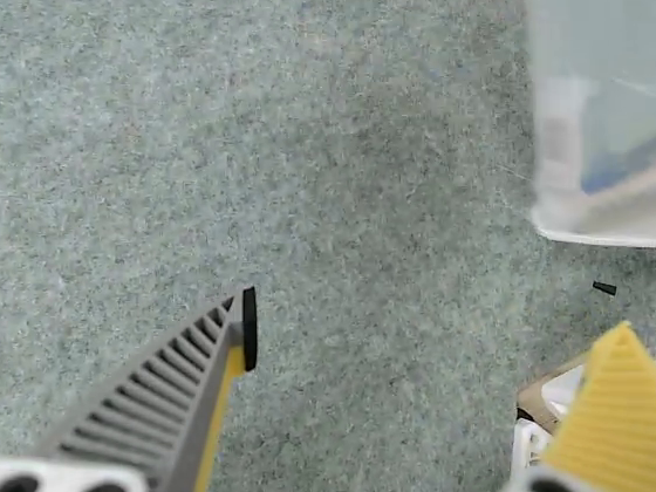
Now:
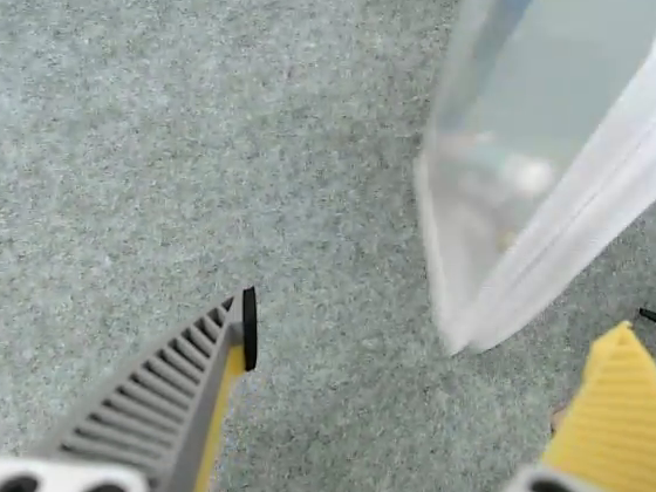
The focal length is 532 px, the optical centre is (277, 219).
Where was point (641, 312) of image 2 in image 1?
[594, 285]
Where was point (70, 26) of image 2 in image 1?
[6, 49]
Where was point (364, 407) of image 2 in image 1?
[332, 404]
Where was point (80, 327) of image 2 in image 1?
[38, 352]
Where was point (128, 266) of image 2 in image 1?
[83, 286]
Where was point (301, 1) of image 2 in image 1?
[237, 8]
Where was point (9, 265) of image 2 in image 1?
out of view
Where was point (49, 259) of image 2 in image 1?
[1, 286]
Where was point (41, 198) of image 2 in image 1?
out of view
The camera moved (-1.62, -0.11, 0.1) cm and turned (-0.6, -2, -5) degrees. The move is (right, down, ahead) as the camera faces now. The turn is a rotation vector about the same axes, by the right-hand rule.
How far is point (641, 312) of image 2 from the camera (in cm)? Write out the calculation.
Match in image 1: (594, 285)
Lens distortion: small
Without the rotation = (594, 285) rotated by (0.6, 2, 5) degrees = (612, 309)
Disparity in x = 612 - 641 = -29 px
Pixels from centre = 612 - 277 = 335 px
Depth = (focal length × move right - pixels from centre × move ahead) / disparity = (532 × (-1.62) - 335 × 0.1) / (-29) = (-861.84 - 33.5) / (-29) = -895.34 / (-29) = 30.9 cm
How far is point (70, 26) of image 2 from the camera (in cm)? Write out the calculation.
Match in image 1: (6, 49)
Lens distortion: small
Without the rotation = (6, 49) rotated by (0.6, 2, 5) degrees = (44, 24)
Disparity in x = 44 - 70 = -26 px
Pixels from centre = 44 - 277 = -233 px
Depth = (focal length × move right - pixels from centre × move ahead) / disparity = (532 × (-1.62) - (-233) × 0.1) / (-26) = (-861.84 - (-23.3)) / (-26) = -838.54 / (-26) = 32.3 cm
